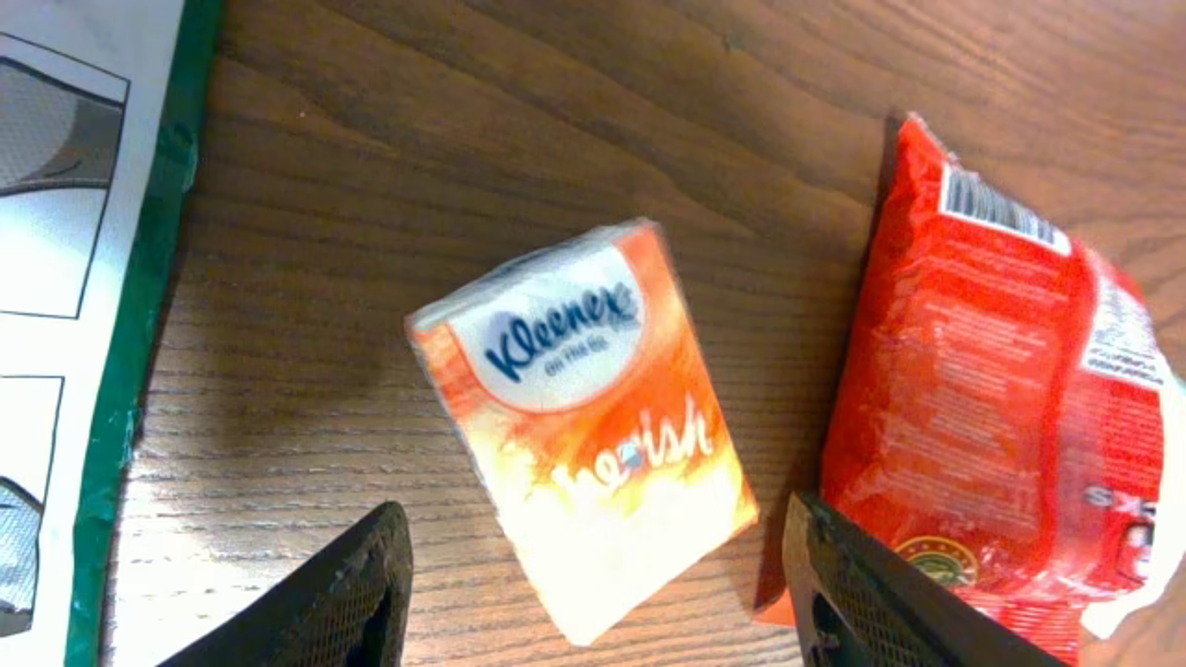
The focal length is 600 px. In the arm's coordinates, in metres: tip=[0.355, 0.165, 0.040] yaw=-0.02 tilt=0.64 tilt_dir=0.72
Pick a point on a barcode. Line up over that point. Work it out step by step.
Barcode: at (973, 202)
Where the gripper would land: (532, 514)
Gap right in the image ≈ 0.145 m
Gap up in the image ≈ 0.074 m
Image right, in the arm's axes = (cos(yaw), sin(yaw)) = (cos(-0.02), sin(-0.02)) = (1.000, -0.020)
Image up, in the arm's axes = (-sin(yaw), cos(yaw)) = (0.020, 1.000)
Move = gap right · image right + gap up · image up = 0.145 · (1.000, -0.020) + 0.074 · (0.020, 1.000) = (0.146, 0.071) m
Goal = tip + move = (0.355, 0.165) + (0.146, 0.071) = (0.501, 0.236) m
Distance to move = √(0.146² + 0.071²) = 0.162 m
Lined up already (within 0.02 m)? 0.162 ≥ 0.02, so no
